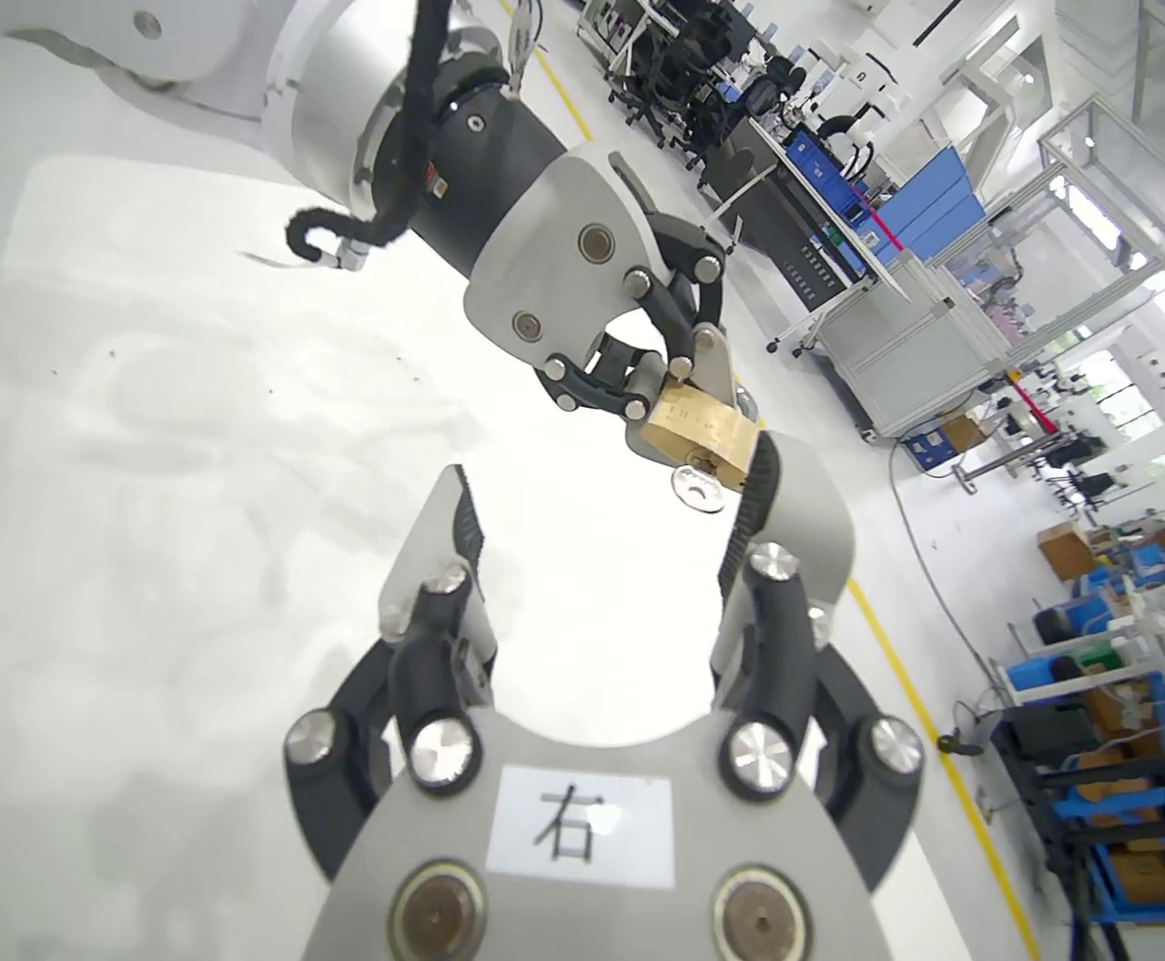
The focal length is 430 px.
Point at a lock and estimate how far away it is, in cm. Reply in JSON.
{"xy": [700, 429], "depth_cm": 16.3}
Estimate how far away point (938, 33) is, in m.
4.623
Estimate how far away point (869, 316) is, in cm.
290.5
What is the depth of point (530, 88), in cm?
290.0
